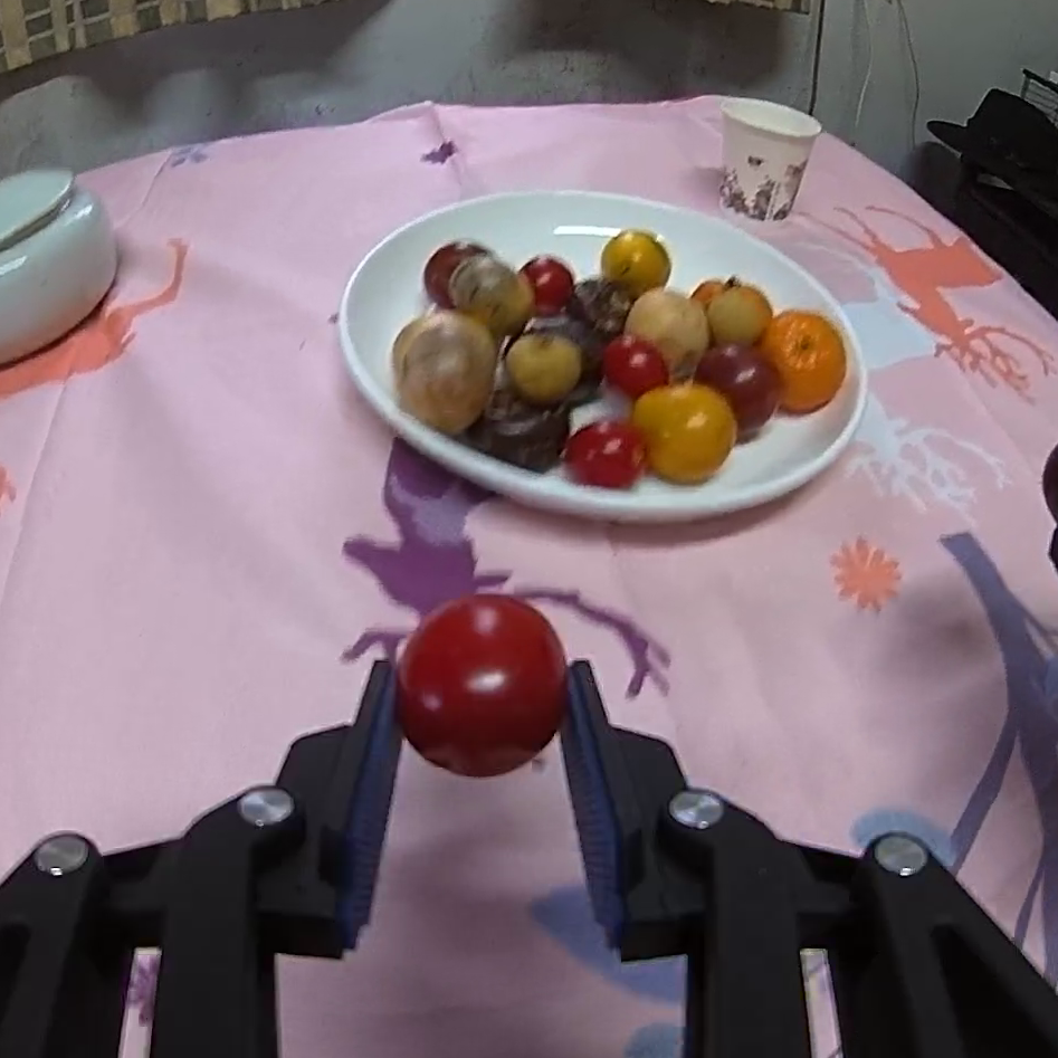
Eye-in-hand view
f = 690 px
1. I'm trying to figure out if the oval white ceramic plate near <518, 224> or the round red cherry tomato near <480, 673> is closer to the camera. Which? Answer in a sentence.
Out of the oval white ceramic plate near <518, 224> and the round red cherry tomato near <480, 673>, closest to the camera is the round red cherry tomato.
2. Which is farther from the spot the photo was taken from, the paper cup near <766, 139> or the small red tomato near <604, 456>? Answer in a sentence.
Checking the paper cup near <766, 139> against the small red tomato near <604, 456>, the farther from the camera turns out to be the paper cup.
3. Tell me if the round red cherry tomato near <480, 673> would slide into a 6 cm opening without touching the sides.
yes
4. Roughly how far is the paper cup near <766, 139> from the oval white ceramic plate near <518, 224> in the actual scene? Answer in a sentence.
A string stretched from the paper cup near <766, 139> to the oval white ceramic plate near <518, 224> would measure 18.0 cm.
